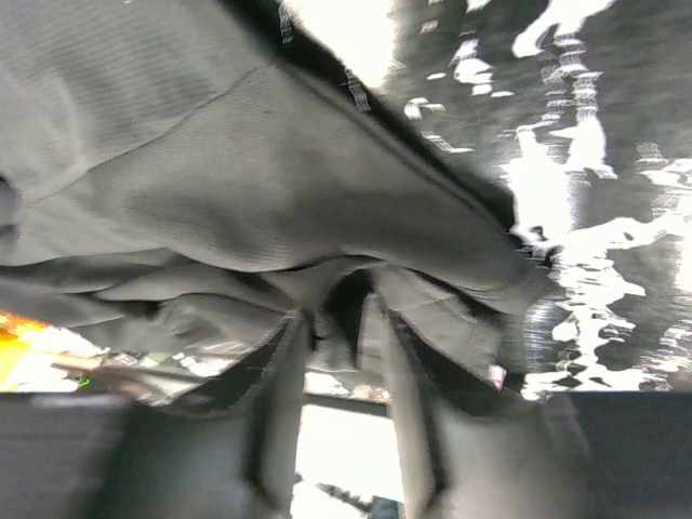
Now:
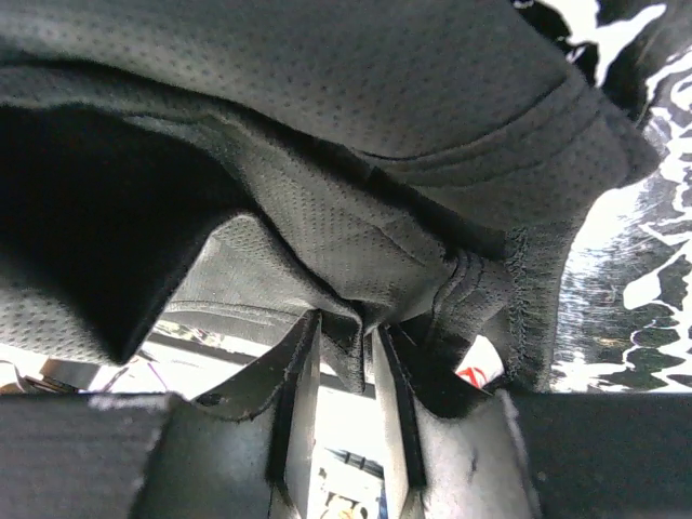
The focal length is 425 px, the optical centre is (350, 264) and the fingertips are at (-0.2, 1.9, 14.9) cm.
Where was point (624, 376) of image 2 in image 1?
[564, 380]
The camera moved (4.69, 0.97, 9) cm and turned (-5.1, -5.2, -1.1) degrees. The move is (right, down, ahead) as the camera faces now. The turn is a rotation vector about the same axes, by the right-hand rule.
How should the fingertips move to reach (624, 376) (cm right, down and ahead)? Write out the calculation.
Match in image 1: (564, 380)
Lens distortion: small
Corrected for the turn = (564, 380) rotated by (5.1, 5.2, 1.1) degrees = (608, 350)
Shift in y = 350 - 376 = -26 px
Pixels from centre = 350 - 264 = 86 px
Depth = (focal length * move down - pixels from centre * move ahead) / shift = (425 * 0.97 - 86 * 9) / (-26) = (412.25 - 774) / (-26) = -361.75 / (-26) = 13.9 cm
Right of the camera = (x - centre x) * depth / focal length = (624 - 350) * 13.9 / 425 = 9.0 cm
Down from the camera = (y - centre y) * depth / focal length = (376 - 264) * 13.9 / 425 = 3.7 cm
From the fingertips = (right, down, depth) - fingertips = (9.0, 3.7, 13.9) - (-0.2, 1.9, 14.9) = (9.2, 1.8, -1.0) cm
Between the fingers? no
